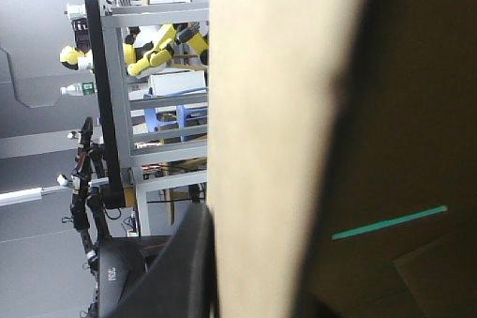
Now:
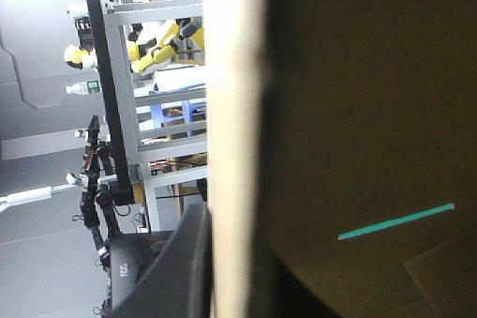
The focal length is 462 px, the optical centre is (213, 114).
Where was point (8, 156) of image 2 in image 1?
[0, 155]
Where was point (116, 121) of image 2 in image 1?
[110, 123]
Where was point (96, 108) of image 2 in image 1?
[90, 110]
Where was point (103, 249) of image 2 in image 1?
[92, 252]
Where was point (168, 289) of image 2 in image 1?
on the gripper
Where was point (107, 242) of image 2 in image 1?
[96, 245]
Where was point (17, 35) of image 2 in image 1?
[13, 33]
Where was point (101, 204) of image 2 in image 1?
[92, 207]
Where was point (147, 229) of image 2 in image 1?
[137, 233]
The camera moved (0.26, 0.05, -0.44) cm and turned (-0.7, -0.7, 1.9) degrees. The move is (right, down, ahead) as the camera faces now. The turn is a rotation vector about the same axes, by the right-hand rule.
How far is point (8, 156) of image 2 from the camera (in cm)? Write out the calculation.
Same point in image 1: (0, 155)
Lens distortion: small
Without the rotation = (0, 155) rotated by (0.7, 0.7, -1.9) degrees = (8, 156)
Shift in x = 8 - 8 = 0 px, too small to triangulate
Estimated depth ≈ 565.7 cm
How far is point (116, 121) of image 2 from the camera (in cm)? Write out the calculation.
Same point in image 1: (110, 123)
Lens distortion: small
Without the rotation = (110, 123) rotated by (0.7, 0.7, -1.9) degrees = (116, 121)
Shift in x = 116 - 116 = 0 px, too small to triangulate
Estimated depth ≈ 181.0 cm
